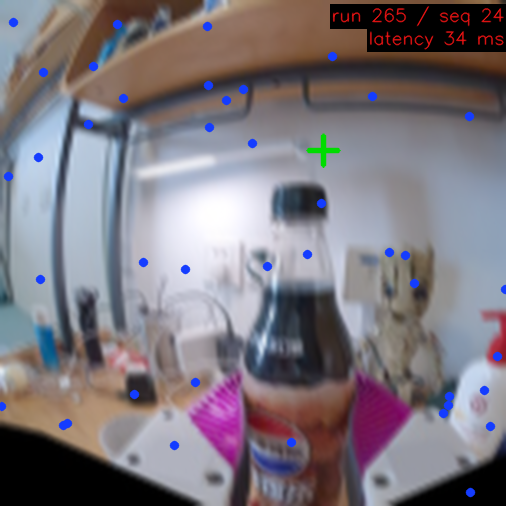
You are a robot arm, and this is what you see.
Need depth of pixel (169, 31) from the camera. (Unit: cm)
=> 26.8
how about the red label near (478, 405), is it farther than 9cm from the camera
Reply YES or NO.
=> YES
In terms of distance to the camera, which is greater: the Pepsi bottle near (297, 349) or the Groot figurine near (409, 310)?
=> Groot figurine
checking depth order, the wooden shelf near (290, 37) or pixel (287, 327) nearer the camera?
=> pixel (287, 327)
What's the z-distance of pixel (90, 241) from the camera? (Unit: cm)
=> 70.5
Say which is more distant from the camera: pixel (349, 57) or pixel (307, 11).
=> pixel (349, 57)
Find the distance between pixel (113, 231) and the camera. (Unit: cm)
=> 64.3
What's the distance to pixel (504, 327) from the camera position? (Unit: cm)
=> 18.1
